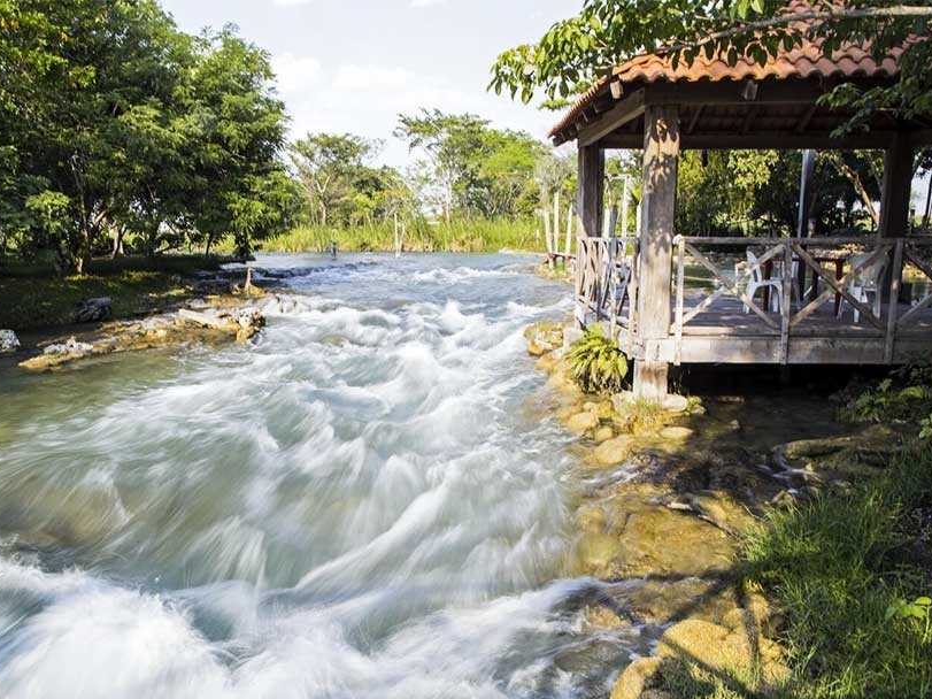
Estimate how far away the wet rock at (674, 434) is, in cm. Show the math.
Endpoints: (660, 433), (692, 433)
True size ≈ 33.9 cm
Apparent size = 692 - 660 = 32 px
Focal length ≈ 760 px
Distance = focal length × true size / apparent size = 760 × 33.9 / 32 = 805.1 cm
